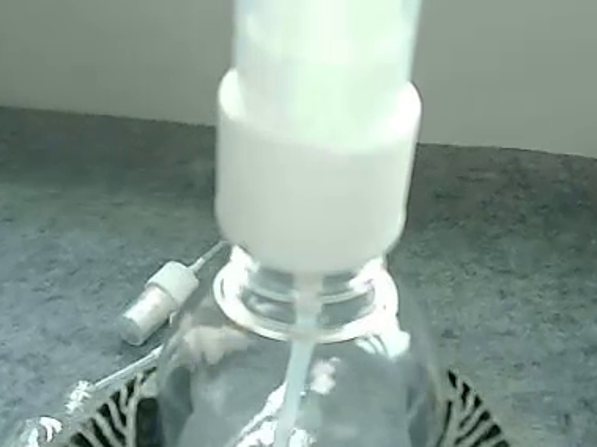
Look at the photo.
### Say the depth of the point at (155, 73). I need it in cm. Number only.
53.6

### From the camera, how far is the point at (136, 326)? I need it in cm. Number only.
32.2

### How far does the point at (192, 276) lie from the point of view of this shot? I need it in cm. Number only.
34.2

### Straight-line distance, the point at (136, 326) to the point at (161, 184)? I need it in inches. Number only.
6.3

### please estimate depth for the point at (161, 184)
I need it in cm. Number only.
46.4

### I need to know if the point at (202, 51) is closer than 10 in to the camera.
no

